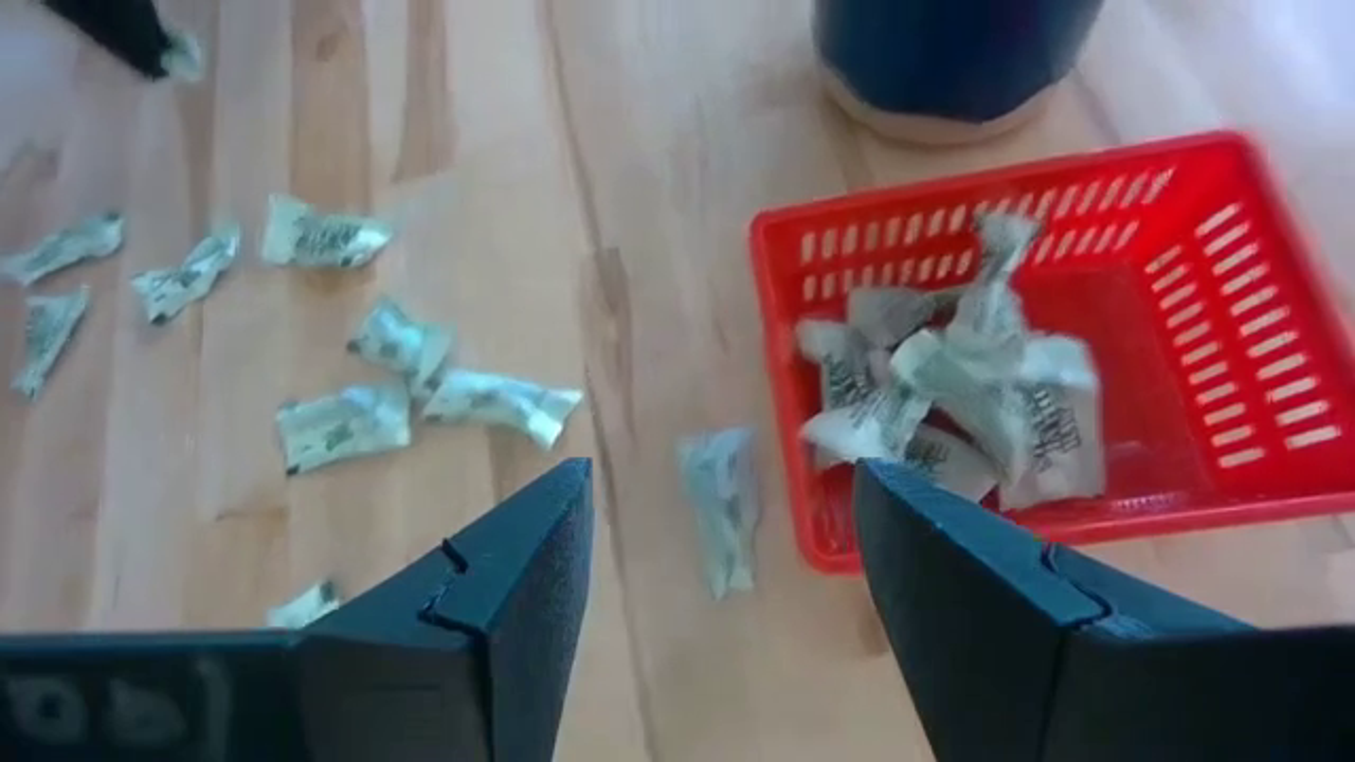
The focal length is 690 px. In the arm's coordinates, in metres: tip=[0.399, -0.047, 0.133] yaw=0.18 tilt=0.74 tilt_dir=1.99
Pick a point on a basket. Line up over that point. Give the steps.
Basket: at (1241, 316)
Spot straight below the gripper: (790, 572)
Offset right in the picture ~ 0.142 m
Offset up in the picture ~ 0.071 m
Picture right, in the arm's axes = (cos(yaw), sin(yaw)) = (cos(0.18), sin(0.18)) = (0.984, 0.179)
Picture up, in the arm's axes = (-sin(yaw), cos(yaw)) = (-0.179, 0.984)
Move = offset right * picture right + offset up * picture up = 0.142 * (0.984, 0.179) + 0.071 * (-0.179, 0.984) = (0.127, 0.095) m
New position = tip + move = (0.399, -0.047) + (0.127, 0.095) = (0.526, 0.048) m
Distance to move = sqrt(0.127**2 + 0.095**2) = 0.159 m
Already lined up (within 0.02 m)? 0.159 >= 0.02, so no
